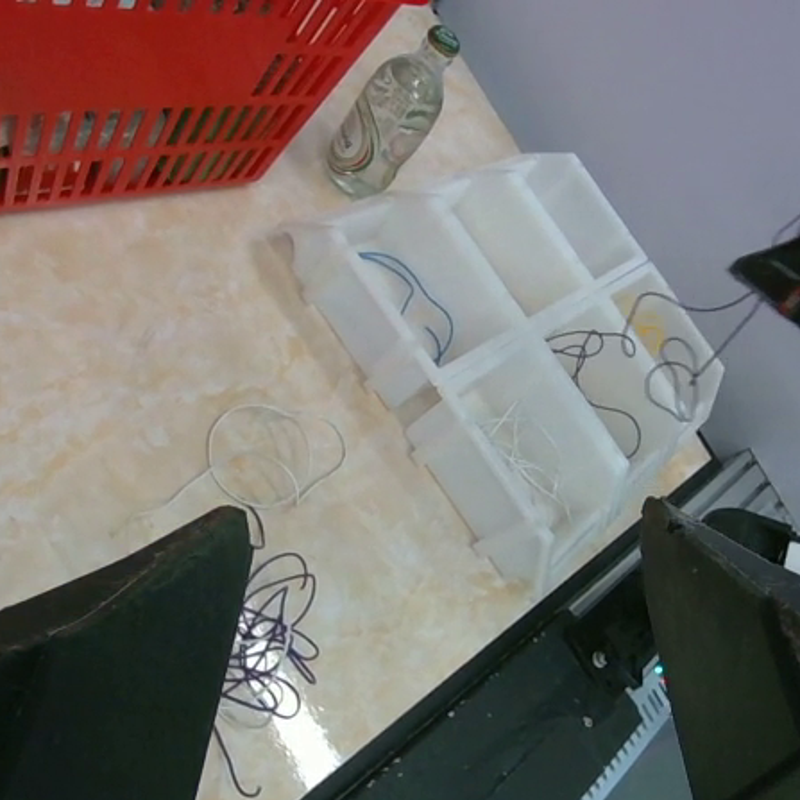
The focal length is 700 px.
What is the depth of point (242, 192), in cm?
58.7
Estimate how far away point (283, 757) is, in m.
0.43
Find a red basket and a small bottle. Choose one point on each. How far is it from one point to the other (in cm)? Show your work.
Red basket: pixel (0, 106), depth: about 36.8 cm
Small bottle: pixel (394, 115), depth: about 57.3 cm
Offset across the image: about 21.5 cm
Depth offset = 57.3 - 36.8 = 20.5 cm
Total distance = sqrt(offset across the image^2 + depth offset^2) = sqrt(21.5^2 + 20.5^2) = 29.7 cm
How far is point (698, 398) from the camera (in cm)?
76.8
